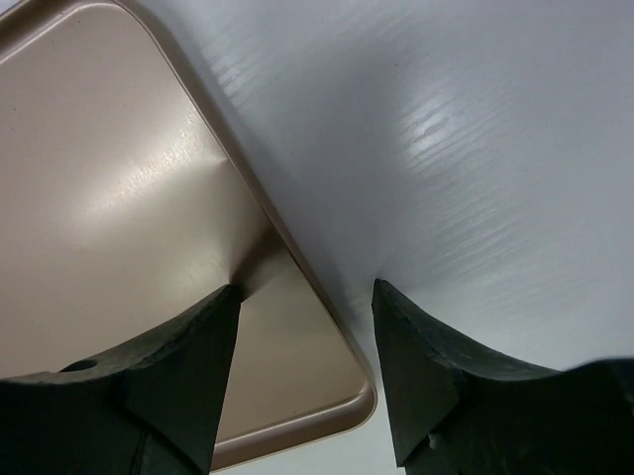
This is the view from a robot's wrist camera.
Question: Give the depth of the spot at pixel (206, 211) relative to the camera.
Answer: 138 mm.

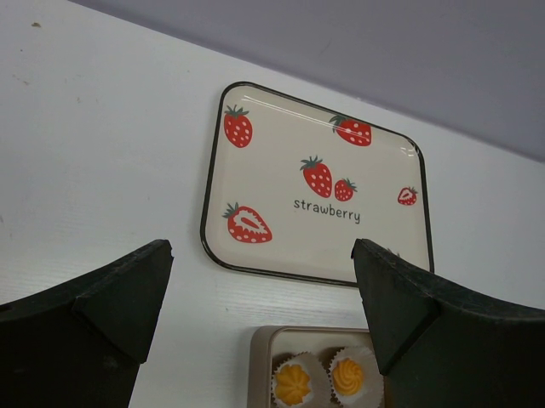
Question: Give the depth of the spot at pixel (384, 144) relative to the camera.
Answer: 552 mm.

